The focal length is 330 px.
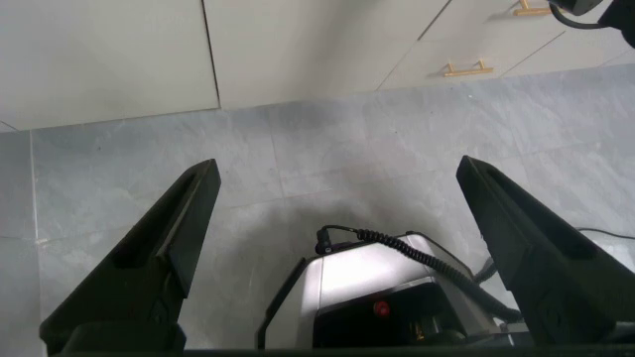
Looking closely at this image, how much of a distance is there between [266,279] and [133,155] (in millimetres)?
415

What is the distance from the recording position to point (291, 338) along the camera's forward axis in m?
0.55

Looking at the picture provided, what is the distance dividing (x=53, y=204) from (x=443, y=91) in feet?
3.34

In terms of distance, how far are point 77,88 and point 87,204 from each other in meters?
0.24

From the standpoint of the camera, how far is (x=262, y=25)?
52.9cm

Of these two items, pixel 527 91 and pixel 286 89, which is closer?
pixel 286 89

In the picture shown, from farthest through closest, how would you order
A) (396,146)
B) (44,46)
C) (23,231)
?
(396,146)
(23,231)
(44,46)

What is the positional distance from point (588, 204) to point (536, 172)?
226 millimetres

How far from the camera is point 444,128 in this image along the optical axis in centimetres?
94.7

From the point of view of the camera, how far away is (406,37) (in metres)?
0.66

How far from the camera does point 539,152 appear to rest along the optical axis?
103.3 centimetres

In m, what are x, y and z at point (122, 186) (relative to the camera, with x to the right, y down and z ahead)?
(-0.427, 0.010, 0.708)

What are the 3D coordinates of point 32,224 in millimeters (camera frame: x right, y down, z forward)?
(-582, 86, 657)

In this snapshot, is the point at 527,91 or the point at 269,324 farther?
the point at 527,91

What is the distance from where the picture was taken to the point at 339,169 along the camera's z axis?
33.27 inches

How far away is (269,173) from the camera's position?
795 millimetres

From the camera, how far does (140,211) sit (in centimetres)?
71.2

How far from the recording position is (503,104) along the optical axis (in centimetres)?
102.1

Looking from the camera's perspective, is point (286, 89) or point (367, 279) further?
point (286, 89)

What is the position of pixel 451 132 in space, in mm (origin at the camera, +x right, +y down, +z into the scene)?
(395, -147, 951)

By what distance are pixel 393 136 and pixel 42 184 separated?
82.4 cm

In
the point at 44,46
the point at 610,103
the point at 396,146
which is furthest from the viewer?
the point at 610,103

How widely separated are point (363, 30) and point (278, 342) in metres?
0.58
